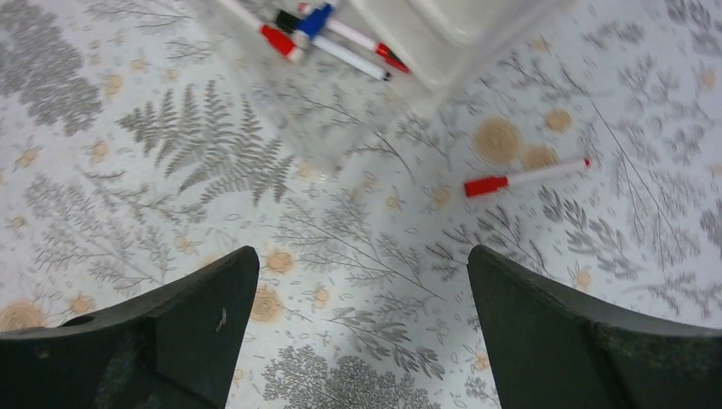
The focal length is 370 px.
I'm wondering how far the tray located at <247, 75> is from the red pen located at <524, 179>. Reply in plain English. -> Approximately 25.1 cm.
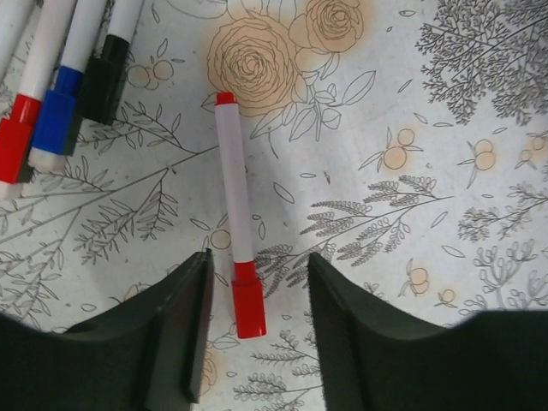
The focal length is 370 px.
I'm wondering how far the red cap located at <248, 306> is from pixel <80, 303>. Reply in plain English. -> Approximately 7.4 cm.
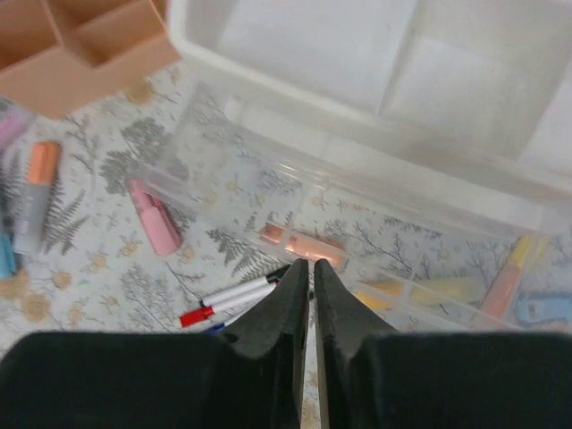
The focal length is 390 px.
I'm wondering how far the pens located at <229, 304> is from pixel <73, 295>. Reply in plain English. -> Approximately 16.6 cm.
